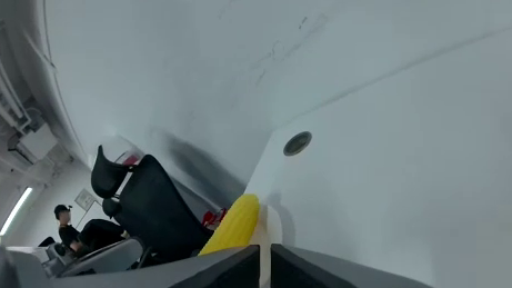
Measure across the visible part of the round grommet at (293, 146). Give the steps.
Real span: about 7.2 cm
Endpoints: (285, 155), (309, 132)
Span in the image = sqrt((309 - 285)^2 + (155 - 132)^2) = 33 px
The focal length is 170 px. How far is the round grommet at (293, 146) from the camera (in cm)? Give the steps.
Distance from the camera = focal length * real span / span in the image = 170 * 7.2 / 33 = 37.1 cm
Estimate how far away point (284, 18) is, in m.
0.277
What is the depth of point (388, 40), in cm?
23.8
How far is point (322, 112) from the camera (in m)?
0.368
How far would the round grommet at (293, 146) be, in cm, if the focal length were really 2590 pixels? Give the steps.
Distance from the camera = focal length * real span / span in the image = 2590 * 7.2 / 33 = 565.1 cm
